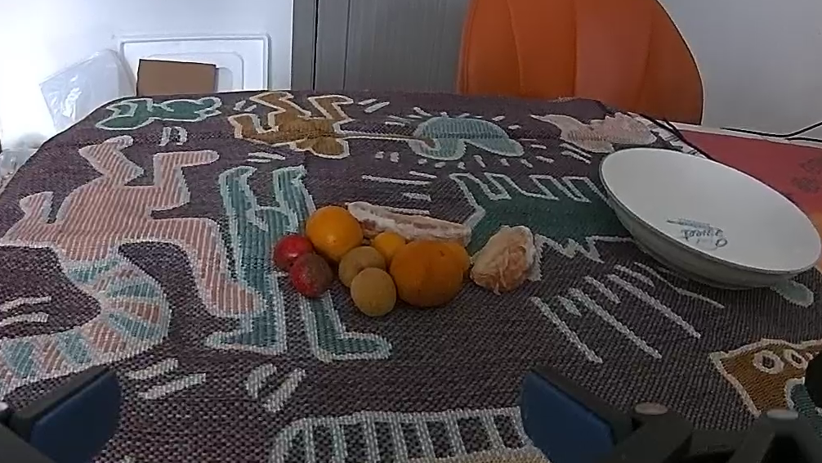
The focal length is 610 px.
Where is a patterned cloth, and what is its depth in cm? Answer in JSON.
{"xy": [274, 409], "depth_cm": 27.3}
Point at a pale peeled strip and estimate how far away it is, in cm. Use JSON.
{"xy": [505, 261], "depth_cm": 37.0}
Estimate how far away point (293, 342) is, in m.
0.316
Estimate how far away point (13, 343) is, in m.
0.298
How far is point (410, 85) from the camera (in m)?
1.902
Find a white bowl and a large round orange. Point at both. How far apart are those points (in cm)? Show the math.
White bowl: at (696, 213), depth ≈ 45.6 cm
Large round orange: at (332, 231), depth ≈ 36.9 cm
Difference across the image ≈ 31.3 cm
Depth difference = 45.6 − 36.9 = 8.7 cm
Distance = √(difference across the image² + depth difference²) = √(31.3² + 8.7²) = 32.5 cm
